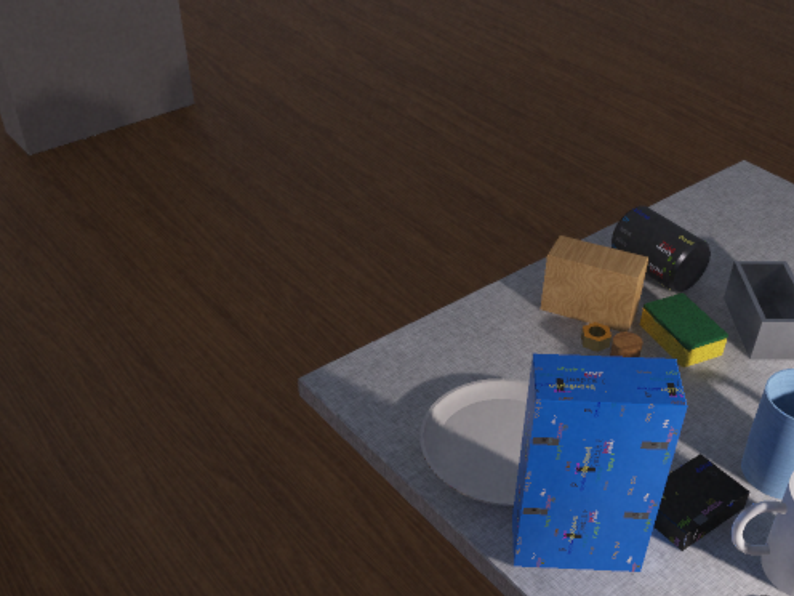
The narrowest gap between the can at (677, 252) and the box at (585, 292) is 45 mm.
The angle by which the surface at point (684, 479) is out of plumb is 90 degrees.
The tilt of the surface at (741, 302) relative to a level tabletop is 89 degrees.
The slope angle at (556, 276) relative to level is 90 degrees.
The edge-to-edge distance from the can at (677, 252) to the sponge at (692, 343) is 26 mm.
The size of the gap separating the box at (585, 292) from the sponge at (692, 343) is 9 mm.
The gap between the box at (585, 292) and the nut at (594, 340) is 15 mm.
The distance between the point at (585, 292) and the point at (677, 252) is 134 mm.
